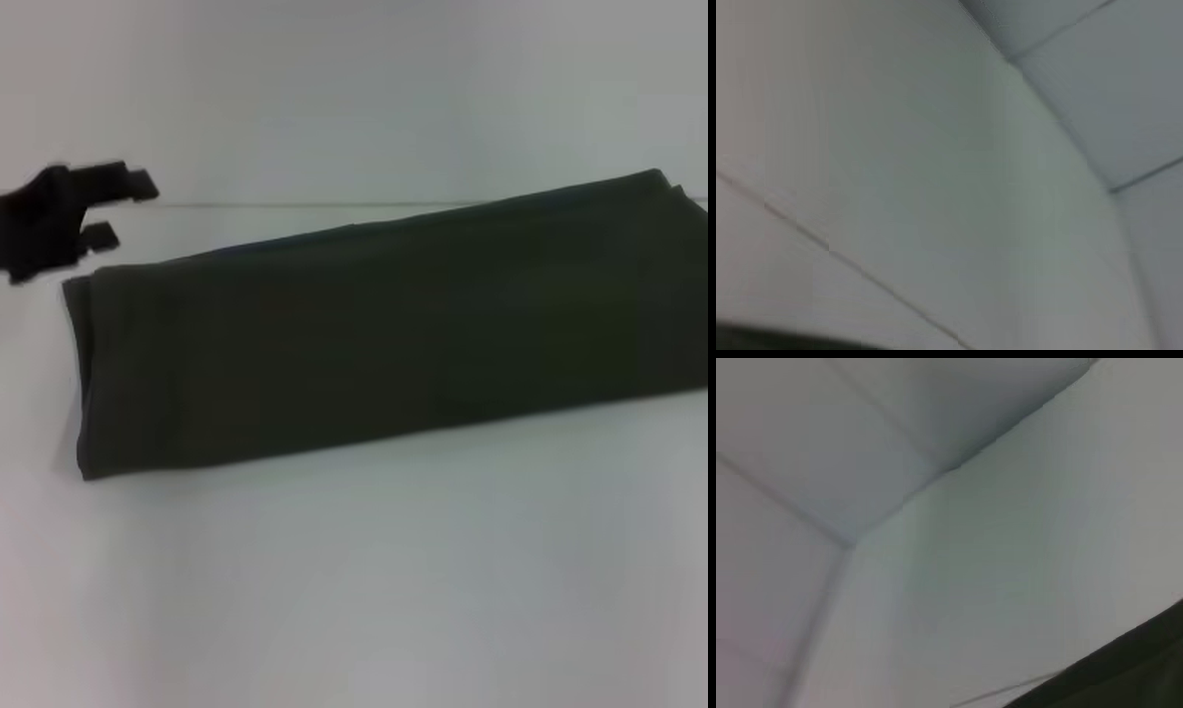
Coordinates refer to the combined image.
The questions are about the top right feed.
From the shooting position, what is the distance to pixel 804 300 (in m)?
0.329

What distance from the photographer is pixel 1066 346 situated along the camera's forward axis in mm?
602

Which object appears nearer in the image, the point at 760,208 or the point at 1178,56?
the point at 760,208

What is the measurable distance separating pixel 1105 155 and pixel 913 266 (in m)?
0.748

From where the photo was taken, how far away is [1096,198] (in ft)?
3.193

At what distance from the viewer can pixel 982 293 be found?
504 millimetres

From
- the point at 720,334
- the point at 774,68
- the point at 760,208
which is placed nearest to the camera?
the point at 720,334

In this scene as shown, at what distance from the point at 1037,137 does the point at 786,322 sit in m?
0.585

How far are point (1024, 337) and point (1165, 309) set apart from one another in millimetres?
558

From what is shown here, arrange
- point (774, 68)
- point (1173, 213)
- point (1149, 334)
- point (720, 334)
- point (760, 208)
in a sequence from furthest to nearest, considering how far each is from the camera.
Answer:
point (1173, 213), point (1149, 334), point (774, 68), point (760, 208), point (720, 334)

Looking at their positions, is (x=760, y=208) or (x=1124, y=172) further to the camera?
(x=1124, y=172)

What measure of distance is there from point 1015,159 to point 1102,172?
0.415 metres

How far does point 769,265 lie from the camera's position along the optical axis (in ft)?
1.056

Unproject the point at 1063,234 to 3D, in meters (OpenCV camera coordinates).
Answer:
(0.139, 0.073, 0.750)

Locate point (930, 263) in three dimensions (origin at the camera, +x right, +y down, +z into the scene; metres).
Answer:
(-0.014, 0.065, 0.457)

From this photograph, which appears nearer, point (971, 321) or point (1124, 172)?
point (971, 321)

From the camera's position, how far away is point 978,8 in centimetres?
88.2

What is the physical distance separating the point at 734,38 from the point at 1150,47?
737mm

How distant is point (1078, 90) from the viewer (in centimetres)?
101.1

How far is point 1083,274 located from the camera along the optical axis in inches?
29.40

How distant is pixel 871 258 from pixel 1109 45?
68.5 cm

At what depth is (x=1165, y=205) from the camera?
111.4cm

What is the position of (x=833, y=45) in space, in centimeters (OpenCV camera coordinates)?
(-9.2, -10.2, 48.8)
